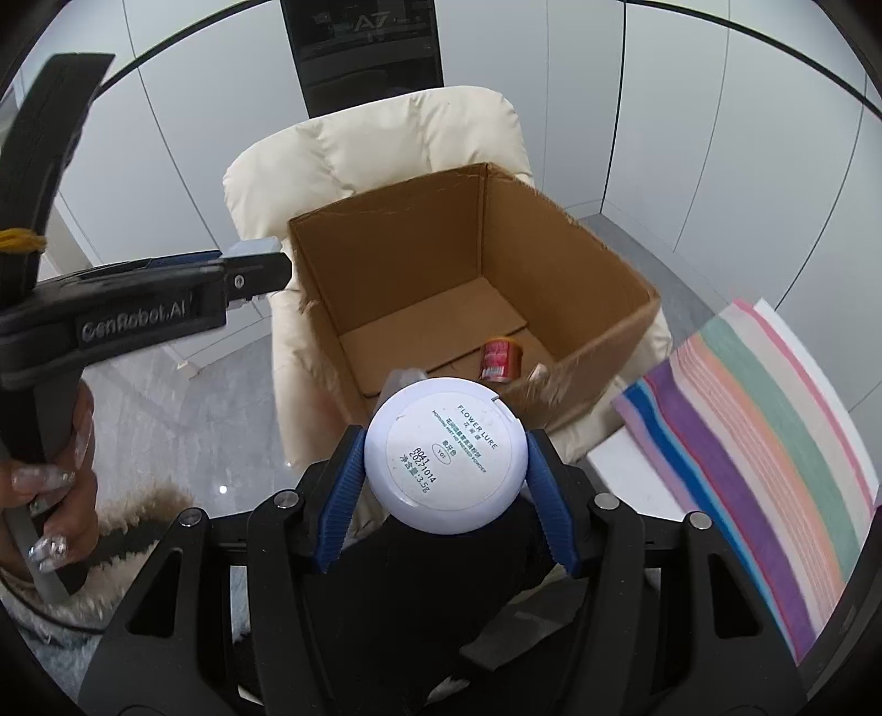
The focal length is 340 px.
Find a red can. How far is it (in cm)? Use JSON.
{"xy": [500, 356], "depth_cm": 41.3}
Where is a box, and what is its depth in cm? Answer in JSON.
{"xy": [412, 272], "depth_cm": 49.5}
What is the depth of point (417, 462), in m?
0.11
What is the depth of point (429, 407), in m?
0.12
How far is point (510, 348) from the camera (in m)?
0.42
